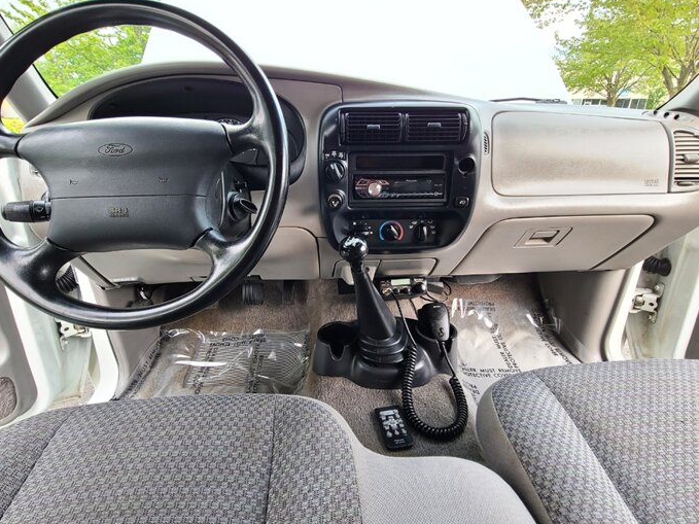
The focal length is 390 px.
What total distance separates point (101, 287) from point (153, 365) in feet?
1.31

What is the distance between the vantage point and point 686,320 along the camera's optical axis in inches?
60.7

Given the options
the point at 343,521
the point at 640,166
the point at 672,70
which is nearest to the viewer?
the point at 343,521

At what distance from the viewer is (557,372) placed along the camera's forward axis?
87 cm

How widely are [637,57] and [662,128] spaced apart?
623mm

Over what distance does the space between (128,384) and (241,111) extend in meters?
1.07

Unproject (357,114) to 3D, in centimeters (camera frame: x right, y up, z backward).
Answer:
(2, 36, -96)

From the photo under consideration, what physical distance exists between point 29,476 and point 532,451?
0.83m

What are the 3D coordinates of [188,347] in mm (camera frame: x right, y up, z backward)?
(-669, -352, -1626)

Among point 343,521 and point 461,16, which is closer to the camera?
point 343,521

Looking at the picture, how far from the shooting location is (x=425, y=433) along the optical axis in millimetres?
1209

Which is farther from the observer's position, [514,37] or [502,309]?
[502,309]

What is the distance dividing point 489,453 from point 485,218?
598 millimetres

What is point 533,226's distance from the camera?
3.89 ft

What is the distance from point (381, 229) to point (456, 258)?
31 cm

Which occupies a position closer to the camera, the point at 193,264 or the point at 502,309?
the point at 193,264

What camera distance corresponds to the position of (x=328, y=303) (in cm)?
172

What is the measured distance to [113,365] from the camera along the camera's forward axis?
139 centimetres

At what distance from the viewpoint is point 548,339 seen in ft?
5.74

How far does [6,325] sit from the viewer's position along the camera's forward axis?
1.30 metres

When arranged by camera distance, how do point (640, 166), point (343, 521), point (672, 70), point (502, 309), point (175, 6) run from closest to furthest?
point (343, 521) → point (175, 6) → point (640, 166) → point (672, 70) → point (502, 309)

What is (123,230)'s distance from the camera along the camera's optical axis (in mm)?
685

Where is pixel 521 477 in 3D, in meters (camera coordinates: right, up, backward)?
(0.28, -0.36, -0.68)
